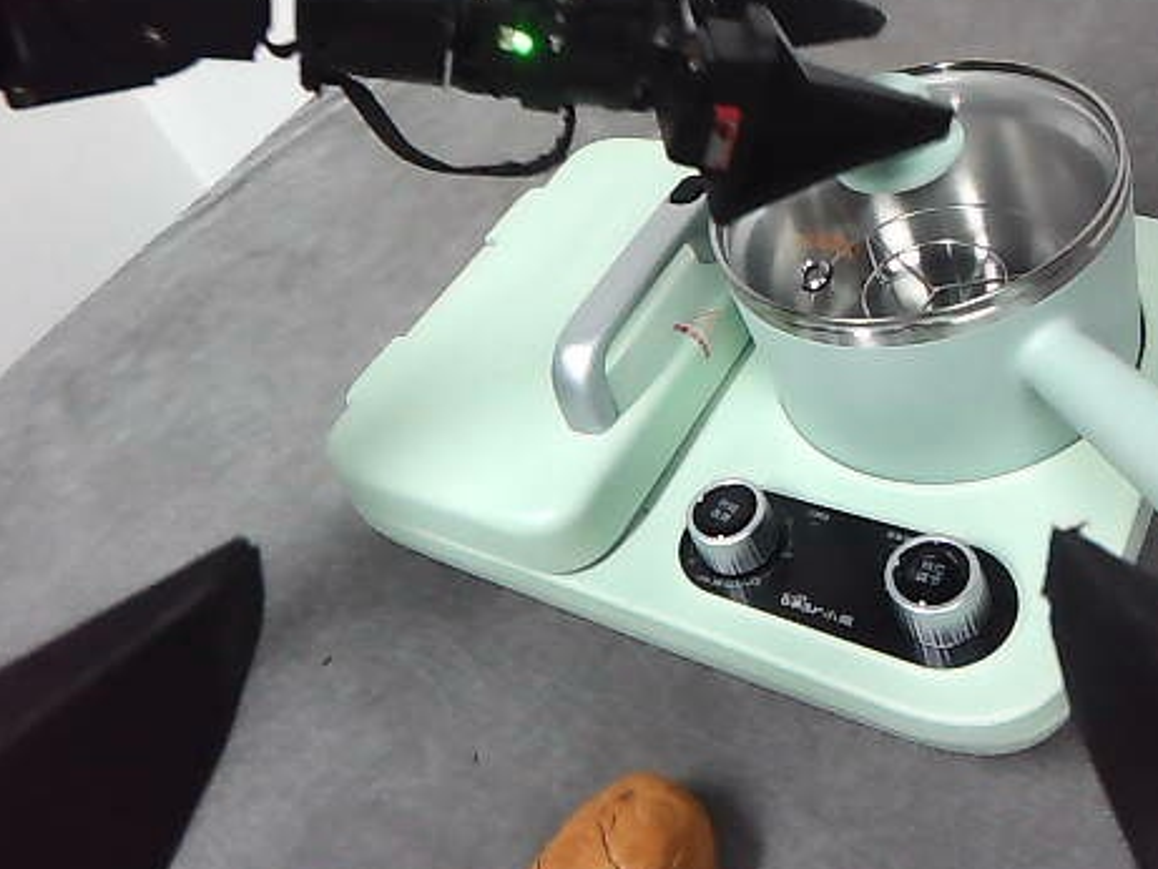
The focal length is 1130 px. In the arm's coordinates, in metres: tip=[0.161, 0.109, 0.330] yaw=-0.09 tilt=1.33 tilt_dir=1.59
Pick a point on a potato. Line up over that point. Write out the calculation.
Potato: pixel (621, 845)
Going straight down, the gripper lands: below the image
Error right in the image ~ -0.113 m
Error up in the image ~ 0.119 m
Image right, in the arm's axes = (cos(yaw), sin(yaw)) = (cos(-0.09), sin(-0.09)) = (0.996, -0.090)
Image up, in the arm's axes = (-sin(yaw), cos(yaw)) = (0.090, 0.996)
Move = error right * image right + error up * image up = -0.113 * (0.996, -0.090) + 0.119 * (0.090, 0.996) = (-0.102, 0.129) m
Target = tip + move = (0.161, 0.109) + (-0.102, 0.129) = (0.059, 0.238) m
Distance to move = sqrt((-0.102)**2 + 0.129**2) = 0.164 m
Lined up to begin with (within 0.02 m)? 0.164 >= 0.02, so no
